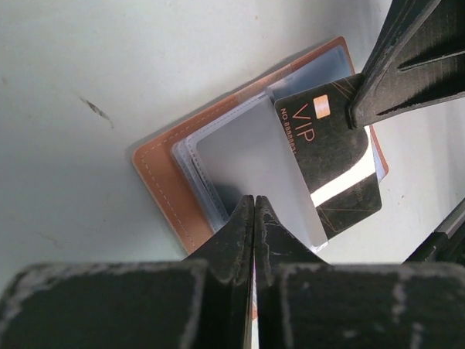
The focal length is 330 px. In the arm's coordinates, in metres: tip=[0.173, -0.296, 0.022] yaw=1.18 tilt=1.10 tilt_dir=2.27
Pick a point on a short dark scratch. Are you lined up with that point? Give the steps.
Short dark scratch: at (96, 109)
Going straight down, the gripper lands at: (230, 201)
Gap right in the image ≈ -0.062 m
Gap up in the image ≈ 0.037 m
Image right, in the arm's axes = (cos(yaw), sin(yaw)) = (cos(1.18), sin(1.18)) = (0.381, 0.925)
Image up, in the arm's axes = (-sin(yaw), cos(yaw)) = (-0.925, 0.381)
Move = gap right * image right + gap up * image up = -0.062 * (0.381, 0.925) + 0.037 * (-0.925, 0.381) = (-0.058, -0.043) m
Goal = tip + move = (0.173, -0.296) + (-0.058, -0.043) = (0.115, -0.339) m
Length of the move = sqrt((-0.058)^2 + (-0.043)^2) = 0.072 m
Lined up (within 0.02 m)? 0.072 >= 0.02, so no
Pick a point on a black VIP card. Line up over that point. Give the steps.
Black VIP card: at (334, 157)
Going straight down, the gripper lands at: (230, 201)
Gap right in the image ≈ 0.051 m
Gap up in the image ≈ 0.022 m
Image right, in the arm's axes = (cos(yaw), sin(yaw)) = (cos(1.18), sin(1.18)) = (0.381, 0.925)
Image up, in the arm's axes = (-sin(yaw), cos(yaw)) = (-0.925, 0.381)
Move = gap right * image right + gap up * image up = 0.051 * (0.381, 0.925) + 0.022 * (-0.925, 0.381) = (-0.001, 0.056) m
Goal = tip + move = (0.173, -0.296) + (-0.001, 0.056) = (0.172, -0.240) m
Length of the move = sqrt((-0.001)^2 + 0.056^2) = 0.056 m
Lined up already (within 0.02 m)? 0.056 >= 0.02, so no
